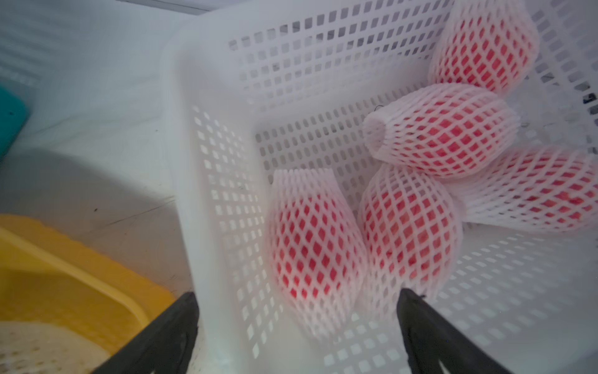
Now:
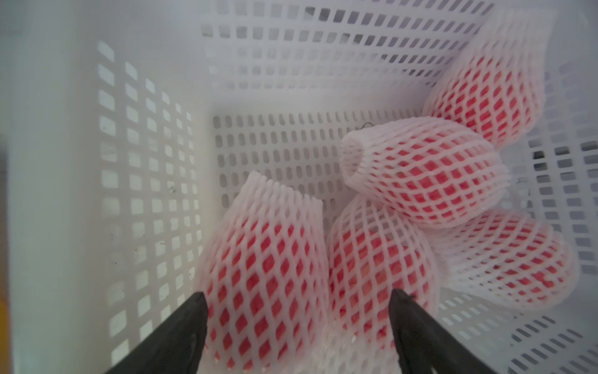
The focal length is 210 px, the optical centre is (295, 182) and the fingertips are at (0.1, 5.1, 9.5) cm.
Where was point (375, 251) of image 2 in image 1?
[401, 212]
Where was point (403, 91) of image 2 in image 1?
[405, 70]
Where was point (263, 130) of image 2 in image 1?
[293, 135]
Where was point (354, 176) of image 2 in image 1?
[381, 149]
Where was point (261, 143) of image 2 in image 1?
[293, 145]
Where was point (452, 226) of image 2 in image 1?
[475, 171]
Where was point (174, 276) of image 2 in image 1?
[257, 256]
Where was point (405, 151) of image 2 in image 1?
[421, 117]
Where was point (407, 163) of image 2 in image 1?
[424, 126]
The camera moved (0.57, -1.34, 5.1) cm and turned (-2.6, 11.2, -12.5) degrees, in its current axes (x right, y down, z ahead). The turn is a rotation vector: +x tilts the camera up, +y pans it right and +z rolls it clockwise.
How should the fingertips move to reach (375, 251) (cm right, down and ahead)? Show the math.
Same point in image 1: (401, 212)
Lens distortion: small
With the camera's turn undone = (401, 212) rotated by (2.6, -11.2, 12.5) degrees = (346, 217)
Parallax in y = 217 - 251 = -34 px
Pixels from centre = 217 - 182 = 35 px
Depth = (focal length * move down - pixels from centre * move ahead) / parallax = (210 * (-1.34) - 35 * 5.1) / (-34) = (-281.4 - 178.5) / (-34) = -459.9 / (-34) = 13.5 cm
Right of the camera ≈ 5.1 cm
Down from the camera ≈ 4.1 cm
From the fingertips = (right, down, depth) - fingertips = (5.1, 4.1, 13.5) - (0.1, 5.1, 9.5) = (5.0, -1.0, 4.0) cm
Between the fingers? no
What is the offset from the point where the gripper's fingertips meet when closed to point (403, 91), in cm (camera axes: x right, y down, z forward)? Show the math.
Same point in image 1: (405, 70)
Lens distortion: small, but non-square pixels can throw off triangulation
Depth by eye ≈ 21.3 cm
Right of the camera ≈ 11.0 cm
Down from the camera ≈ -8.6 cm
From the fingertips = (right, down, depth) - fingertips = (11.0, -8.6, 21.3) - (0.1, 5.1, 9.5) = (10.9, -13.7, 11.8) cm
Between the fingers? no
